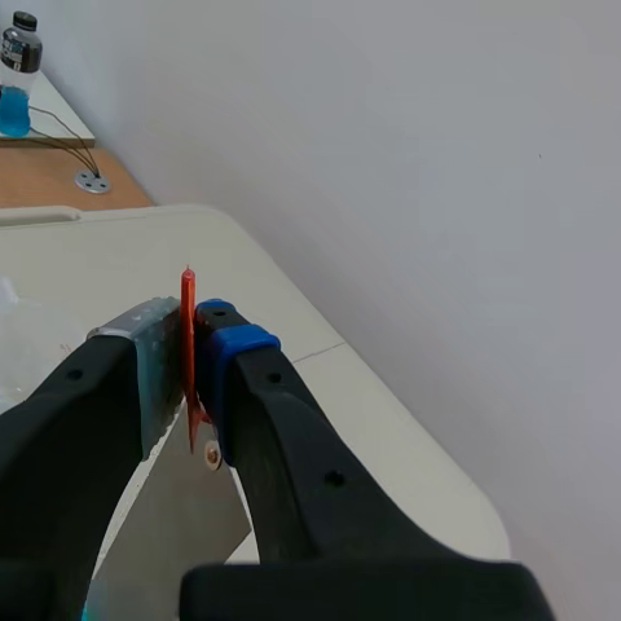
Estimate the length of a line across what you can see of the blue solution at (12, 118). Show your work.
Physical size ≈ 9.2 cm
Edge pixels: (12, 87), (12, 136)
Size in pixels = 136 − 87 = 49 px
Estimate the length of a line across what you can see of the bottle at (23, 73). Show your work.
Physical size ≈ 5.8 cm
Edge pixels: (3, 72), (35, 75)
Size in pixels = √((35 − 3)² + (75 − 72)²) = 32 px
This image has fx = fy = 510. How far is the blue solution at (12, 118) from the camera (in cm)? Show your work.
Distance from the camera = focal length × physical size / size in pixels = 510 × 9.2 / 49 = 95.8 cm
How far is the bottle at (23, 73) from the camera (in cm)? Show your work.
Distance from the camera = focal length × physical size / size in pixels = 510 × 5.8 / 32 = 92.4 cm
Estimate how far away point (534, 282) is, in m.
0.570
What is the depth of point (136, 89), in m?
1.011
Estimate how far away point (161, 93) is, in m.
0.961
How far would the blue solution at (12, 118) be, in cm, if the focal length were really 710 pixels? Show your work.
Distance from the camera = focal length × physical size / size in pixels = 710 × 9.2 / 49 = 133.3 cm
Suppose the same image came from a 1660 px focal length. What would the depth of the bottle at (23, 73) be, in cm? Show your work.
Distance from the camera = focal length × physical size / size in pixels = 1660 × 5.8 / 32 = 300.9 cm
